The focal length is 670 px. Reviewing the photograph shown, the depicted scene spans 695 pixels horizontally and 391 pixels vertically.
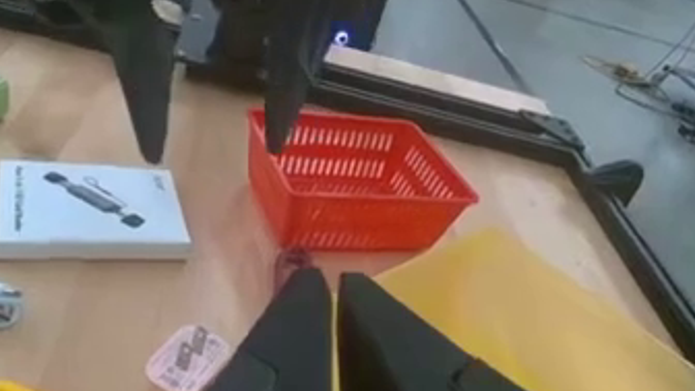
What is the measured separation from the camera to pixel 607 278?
58.8 centimetres

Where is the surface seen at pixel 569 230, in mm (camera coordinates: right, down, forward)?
(201, 32, 640)

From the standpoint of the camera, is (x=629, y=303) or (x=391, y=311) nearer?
(x=391, y=311)

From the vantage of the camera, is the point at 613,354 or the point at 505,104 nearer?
the point at 613,354

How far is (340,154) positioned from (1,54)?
316 mm

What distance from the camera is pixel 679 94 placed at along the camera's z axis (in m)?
4.480

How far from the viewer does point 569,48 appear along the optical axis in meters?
4.834

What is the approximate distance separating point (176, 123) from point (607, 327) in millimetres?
367

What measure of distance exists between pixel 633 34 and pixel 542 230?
4810 mm

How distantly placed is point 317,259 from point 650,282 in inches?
11.49

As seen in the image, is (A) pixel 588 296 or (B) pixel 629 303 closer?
(A) pixel 588 296

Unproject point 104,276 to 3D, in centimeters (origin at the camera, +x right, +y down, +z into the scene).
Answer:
(-14.7, 4.9, 39.6)

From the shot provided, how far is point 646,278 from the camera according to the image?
0.587 m

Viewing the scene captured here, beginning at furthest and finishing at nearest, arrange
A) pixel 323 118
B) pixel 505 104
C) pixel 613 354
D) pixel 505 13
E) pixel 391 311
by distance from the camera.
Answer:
pixel 505 13
pixel 505 104
pixel 323 118
pixel 613 354
pixel 391 311

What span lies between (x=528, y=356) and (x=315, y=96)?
346 millimetres

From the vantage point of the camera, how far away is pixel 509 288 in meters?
0.452

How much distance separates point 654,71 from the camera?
4.590 metres

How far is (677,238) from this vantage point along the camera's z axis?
2984 mm

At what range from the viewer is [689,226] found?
312.4 centimetres

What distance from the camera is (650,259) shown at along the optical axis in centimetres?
59.6

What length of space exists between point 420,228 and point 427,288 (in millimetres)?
80

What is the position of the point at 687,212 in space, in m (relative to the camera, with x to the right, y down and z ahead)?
(1.540, 0.078, 3.249)

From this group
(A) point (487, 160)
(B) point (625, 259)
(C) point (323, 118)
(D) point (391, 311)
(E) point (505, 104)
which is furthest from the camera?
(E) point (505, 104)
